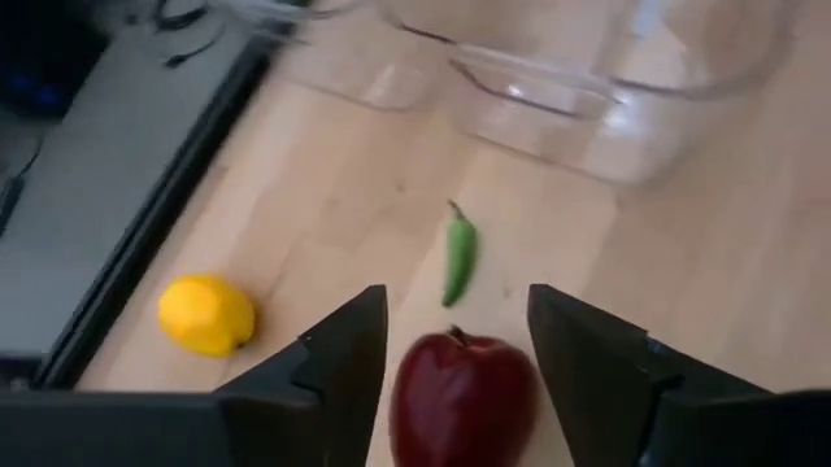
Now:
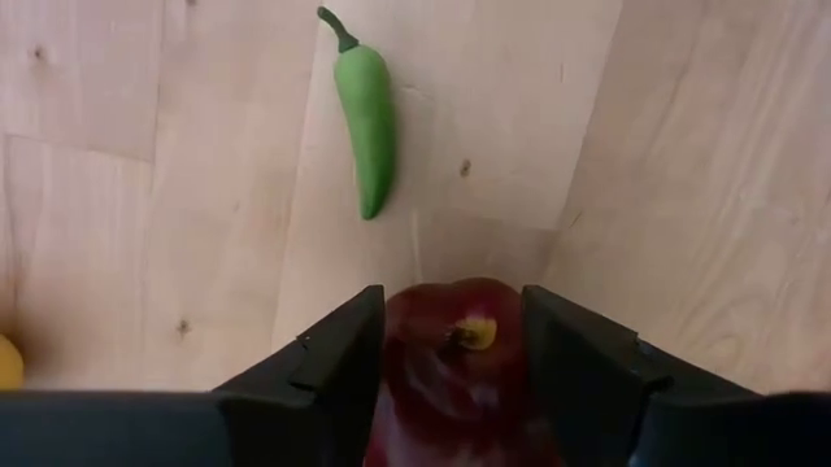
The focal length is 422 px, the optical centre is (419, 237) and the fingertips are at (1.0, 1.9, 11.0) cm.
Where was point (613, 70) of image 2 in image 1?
[602, 254]
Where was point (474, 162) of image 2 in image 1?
[512, 292]
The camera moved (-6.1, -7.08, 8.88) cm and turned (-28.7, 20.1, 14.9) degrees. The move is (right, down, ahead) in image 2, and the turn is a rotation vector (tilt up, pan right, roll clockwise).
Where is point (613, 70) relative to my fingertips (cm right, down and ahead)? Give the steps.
In image 1: (602, 254)
Lens distortion: small
Corrected for the turn = (602, 254) rotated by (28.7, -20.1, -14.9) degrees = (424, 3)
Disparity in x = 424 - 613 = -189 px
Pixels from centre = 424 - 419 = 5 px
Depth = (focal length · move right - pixels from centre · move ahead) / disparity = (422 · (-6.1) - 5 · 8.88) / (-189) = (-2574.2 - 44.4) / (-189) = -2618.6 / (-189) = 13.9 cm
Right of the camera = (x - centre x) · depth / focal length = (613 - 419) · 13.9 / 422 = 6.4 cm
Down from the camera = (y - centre y) · depth / focal length = (70 - 237) · 13.9 / 422 = -5.5 cm
From the fingertips = (right, down, depth) - fingertips = (6.4, -5.5, 13.9) - (1.0, 1.9, 11.0) = (5.4, -7.4, 2.9) cm
If I closed now, would that point be between the fingertips? no
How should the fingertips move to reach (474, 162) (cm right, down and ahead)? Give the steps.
In image 1: (512, 292)
Lens distortion: small
Corrected for the turn = (512, 292) rotated by (28.7, -20.1, -14.9) degrees = (344, 66)
Disparity in x = 344 - 474 = -130 px
Pixels from centre = 344 - 419 = -75 px
Depth = (focal length · move right - pixels from centre · move ahead) / disparity = (422 · (-6.1) - (-75) · 8.88) / (-130) = (-2574.2 - (-666)) / (-130) = -1908.2 / (-130) = 14.7 cm
Right of the camera = (x - centre x) · depth / focal length = (474 - 419) · 14.7 / 422 = 1.9 cm
Down from the camera = (y - centre y) · depth / focal length = (162 - 237) · 14.7 / 422 = -2.6 cm
From the fingertips = (right, down, depth) - fingertips = (1.9, -2.6, 14.7) - (1.0, 1.9, 11.0) = (0.9, -4.5, 3.7) cm
If I closed now, would that point be between the fingertips? no
